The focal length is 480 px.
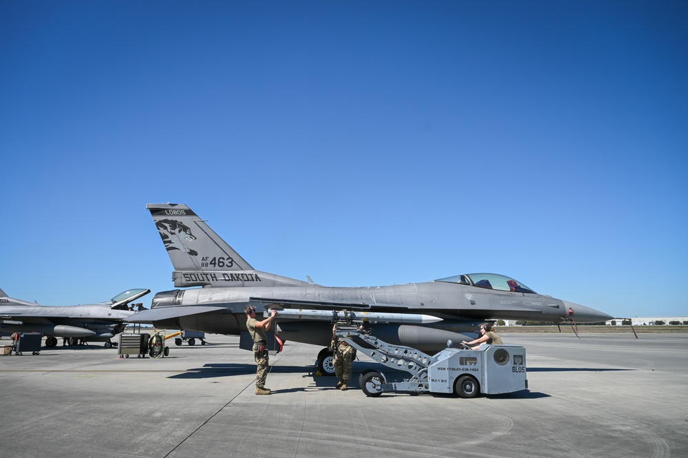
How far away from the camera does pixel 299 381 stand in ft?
39.4

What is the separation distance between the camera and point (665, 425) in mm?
6980

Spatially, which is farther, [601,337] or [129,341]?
[601,337]

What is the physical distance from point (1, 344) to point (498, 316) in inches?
1245

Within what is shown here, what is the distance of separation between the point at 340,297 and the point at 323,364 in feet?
6.20

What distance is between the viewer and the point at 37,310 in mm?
26266

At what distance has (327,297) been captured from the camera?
13.6m

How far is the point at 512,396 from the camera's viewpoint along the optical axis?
9.82m

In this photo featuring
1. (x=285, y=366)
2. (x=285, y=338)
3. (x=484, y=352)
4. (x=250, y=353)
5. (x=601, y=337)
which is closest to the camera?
(x=484, y=352)

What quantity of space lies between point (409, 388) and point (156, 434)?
5036 millimetres

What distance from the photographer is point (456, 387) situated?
30.7 feet

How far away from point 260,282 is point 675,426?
34.9ft

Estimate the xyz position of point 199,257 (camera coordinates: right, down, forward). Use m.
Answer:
(-4.41, 0.86, 14.70)

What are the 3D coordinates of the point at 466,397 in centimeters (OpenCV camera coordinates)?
(237, 327, 936)

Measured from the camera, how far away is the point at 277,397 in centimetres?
949

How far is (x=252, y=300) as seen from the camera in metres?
12.5

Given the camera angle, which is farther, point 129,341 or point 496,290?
point 129,341

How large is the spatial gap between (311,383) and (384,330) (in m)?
2.26

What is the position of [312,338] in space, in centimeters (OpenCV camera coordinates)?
(-86, 300, 1325)

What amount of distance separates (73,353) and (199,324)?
1230cm

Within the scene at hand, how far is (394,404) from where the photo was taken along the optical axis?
873 cm

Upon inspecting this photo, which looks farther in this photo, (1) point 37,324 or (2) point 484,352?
(1) point 37,324

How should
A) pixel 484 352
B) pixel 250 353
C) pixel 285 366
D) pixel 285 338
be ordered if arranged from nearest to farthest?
pixel 484 352
pixel 285 338
pixel 285 366
pixel 250 353
